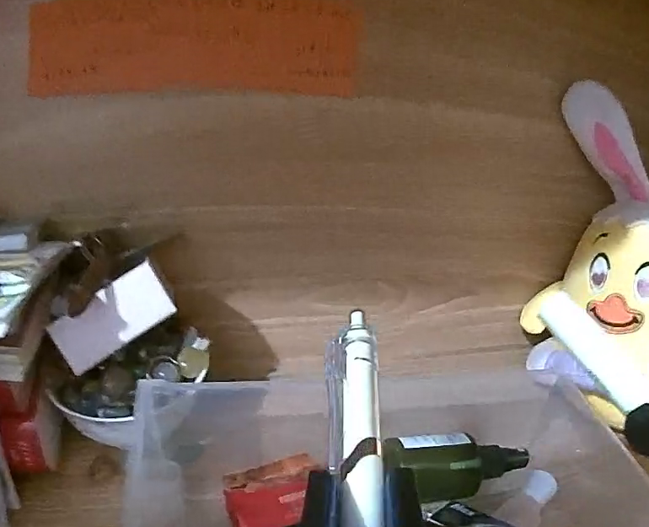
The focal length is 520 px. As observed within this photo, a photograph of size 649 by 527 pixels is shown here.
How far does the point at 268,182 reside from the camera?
1.130ft

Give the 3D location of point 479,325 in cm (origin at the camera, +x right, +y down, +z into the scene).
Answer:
(13.6, 5.2, 44.1)

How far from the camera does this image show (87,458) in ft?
0.96

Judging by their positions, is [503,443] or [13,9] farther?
[503,443]

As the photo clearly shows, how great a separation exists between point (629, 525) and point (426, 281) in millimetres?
242

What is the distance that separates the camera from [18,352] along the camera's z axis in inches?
9.17

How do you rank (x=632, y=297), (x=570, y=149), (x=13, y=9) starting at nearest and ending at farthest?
1. (x=13, y=9)
2. (x=632, y=297)
3. (x=570, y=149)

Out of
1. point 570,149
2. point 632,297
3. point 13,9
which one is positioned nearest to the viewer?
point 13,9

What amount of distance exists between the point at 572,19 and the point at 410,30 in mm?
138

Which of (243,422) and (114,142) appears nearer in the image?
(243,422)

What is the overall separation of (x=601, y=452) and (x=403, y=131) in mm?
246

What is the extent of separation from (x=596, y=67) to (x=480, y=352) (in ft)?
0.90

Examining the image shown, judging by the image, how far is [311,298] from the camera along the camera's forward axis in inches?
15.28

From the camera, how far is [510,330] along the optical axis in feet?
1.48

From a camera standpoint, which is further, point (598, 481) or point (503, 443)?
point (503, 443)

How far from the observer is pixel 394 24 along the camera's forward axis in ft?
1.04

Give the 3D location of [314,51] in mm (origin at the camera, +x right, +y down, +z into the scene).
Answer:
(-8, -137, 315)

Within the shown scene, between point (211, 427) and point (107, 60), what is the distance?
22.8 centimetres

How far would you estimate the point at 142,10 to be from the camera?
0.903 ft

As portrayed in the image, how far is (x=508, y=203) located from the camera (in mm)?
397

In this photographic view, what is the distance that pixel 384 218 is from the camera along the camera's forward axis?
0.38m

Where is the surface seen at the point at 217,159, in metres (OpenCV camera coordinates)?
(-0.070, -0.069, 0.328)

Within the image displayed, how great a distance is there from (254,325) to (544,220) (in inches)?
9.97
